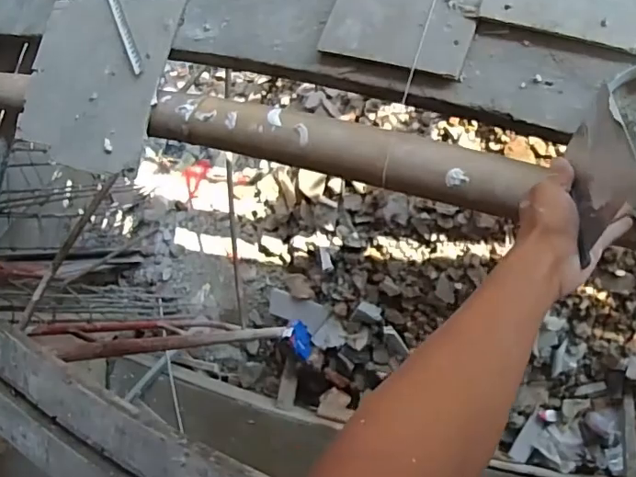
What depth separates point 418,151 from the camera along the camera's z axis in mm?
609

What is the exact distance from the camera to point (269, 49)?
0.68 metres

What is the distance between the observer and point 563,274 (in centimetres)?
39.3

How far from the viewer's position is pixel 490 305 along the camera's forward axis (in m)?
0.35

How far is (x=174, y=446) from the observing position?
27.28 inches
